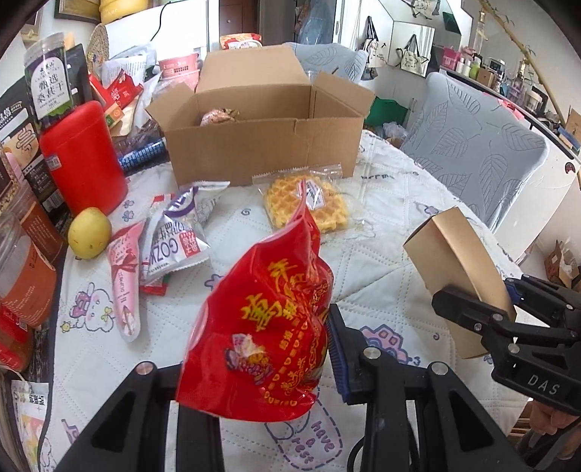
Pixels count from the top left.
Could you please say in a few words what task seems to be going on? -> Robotic grippers handling packaged groceries
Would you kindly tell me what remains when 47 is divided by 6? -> The remainder is 5 when 47 is divided by 6.
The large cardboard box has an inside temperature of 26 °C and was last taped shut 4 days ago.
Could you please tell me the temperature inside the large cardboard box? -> It is 26 °C.
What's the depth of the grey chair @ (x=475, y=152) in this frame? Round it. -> 46 centimetres
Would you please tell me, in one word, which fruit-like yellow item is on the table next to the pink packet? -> Pear
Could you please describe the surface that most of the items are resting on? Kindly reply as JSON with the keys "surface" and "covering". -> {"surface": "table", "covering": "white cloth with a purple floral pattern"}
